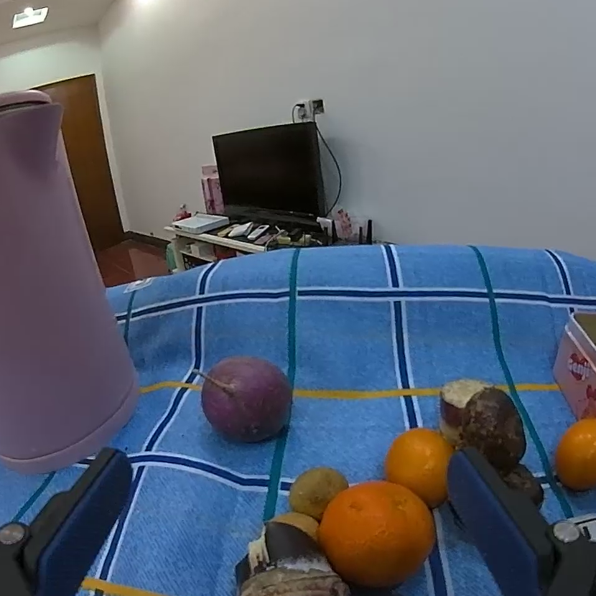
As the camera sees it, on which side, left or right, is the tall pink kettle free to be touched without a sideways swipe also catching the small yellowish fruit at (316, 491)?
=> left
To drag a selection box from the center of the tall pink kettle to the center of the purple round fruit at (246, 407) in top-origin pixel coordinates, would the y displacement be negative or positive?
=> positive
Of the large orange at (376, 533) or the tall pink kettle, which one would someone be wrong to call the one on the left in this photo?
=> the large orange
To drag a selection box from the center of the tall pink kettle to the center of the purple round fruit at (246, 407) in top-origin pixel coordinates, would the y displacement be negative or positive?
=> positive
